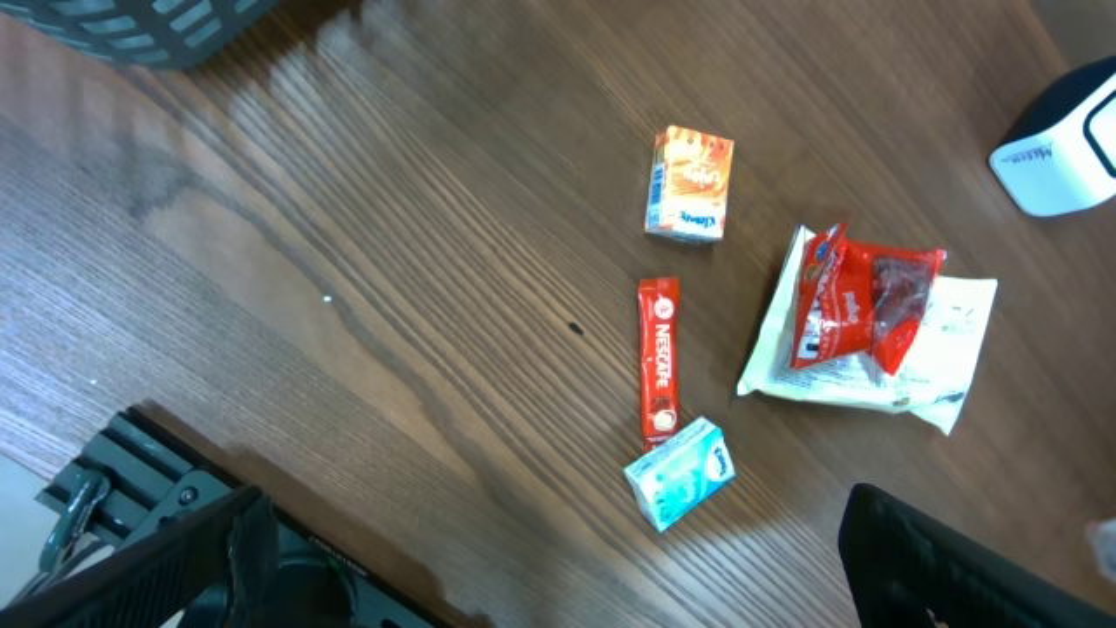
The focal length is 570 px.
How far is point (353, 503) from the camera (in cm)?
36.8
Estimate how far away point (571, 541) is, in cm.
41.4
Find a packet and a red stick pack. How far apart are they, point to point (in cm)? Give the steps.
Packet: at (687, 194), depth ~ 39.7 cm
Red stick pack: at (660, 293), depth ~ 41.3 cm
Gap in the image plane ~ 7.1 cm
Depth gap = 41.3 - 39.7 = 1.6 cm
Total distance = sqrt(gap in the image plane**2 + depth gap**2) = sqrt(7.1**2 + 1.6**2) = 7.3 cm
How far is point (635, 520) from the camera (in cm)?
42.8
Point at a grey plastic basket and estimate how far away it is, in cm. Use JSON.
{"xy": [161, 34], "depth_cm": 26.8}
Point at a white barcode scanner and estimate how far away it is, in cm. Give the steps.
Pixel: (1052, 163)
Edge pixels: (1052, 86), (1052, 215)
Apparent size = 215 - 86 = 129 px
Physical size ~ 11.8 cm
Distance = focal length * physical size / apparent size = 570 * 11.8 / 129 = 52.1 cm
